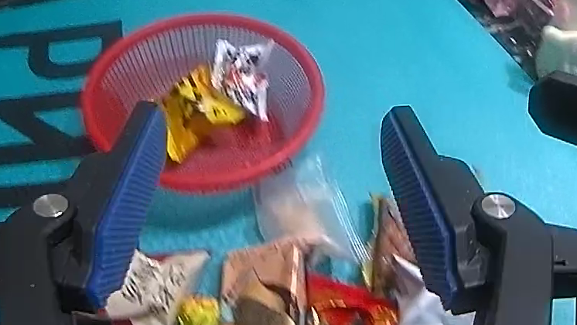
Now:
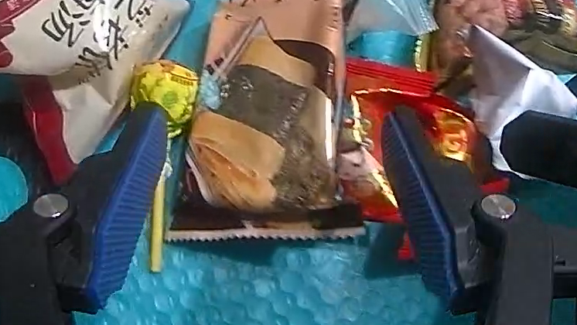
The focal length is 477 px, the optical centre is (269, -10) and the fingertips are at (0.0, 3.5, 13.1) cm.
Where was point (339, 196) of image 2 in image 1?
out of view
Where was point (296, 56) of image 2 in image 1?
[274, 292]
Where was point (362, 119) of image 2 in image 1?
[320, 323]
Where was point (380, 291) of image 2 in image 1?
out of view
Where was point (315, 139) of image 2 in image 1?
out of view
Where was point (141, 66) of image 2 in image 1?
[182, 301]
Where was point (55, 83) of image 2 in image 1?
[133, 320]
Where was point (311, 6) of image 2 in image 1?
[281, 261]
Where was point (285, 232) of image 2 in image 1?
out of view
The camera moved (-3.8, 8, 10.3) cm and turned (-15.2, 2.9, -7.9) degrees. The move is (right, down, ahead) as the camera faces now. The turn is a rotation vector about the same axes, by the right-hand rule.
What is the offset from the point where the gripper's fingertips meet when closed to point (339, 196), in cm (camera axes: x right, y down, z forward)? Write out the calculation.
Match in image 1: out of view, so can't triangulate
Estimated depth ≈ 13.4 cm
Right of the camera ≈ 2.1 cm
Down from the camera ≈ 6.3 cm
From the fingertips = (right, down, depth) - fingertips = (2.1, 6.3, 13.4) - (0.0, 3.5, 13.1) = (2.1, 2.8, 0.3) cm
Between the fingers? no
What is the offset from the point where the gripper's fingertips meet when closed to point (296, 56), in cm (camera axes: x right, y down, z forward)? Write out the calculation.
Match in image 1: (274, 292)
Lens distortion: too large to triangulate
Estimated depth ≈ 15.9 cm
Right of the camera = (x - centre x) · depth / focal length = (296 - 269) · 15.9 / 477 = 0.9 cm
Down from the camera = (y - centre y) · depth / focal length = (56 - (-10)) · 15.9 / 477 = 2.2 cm
From the fingertips = (right, down, depth) - fingertips = (0.9, 2.2, 15.9) - (0.0, 3.5, 13.1) = (0.9, -1.3, 2.8) cm
Between the fingers? no
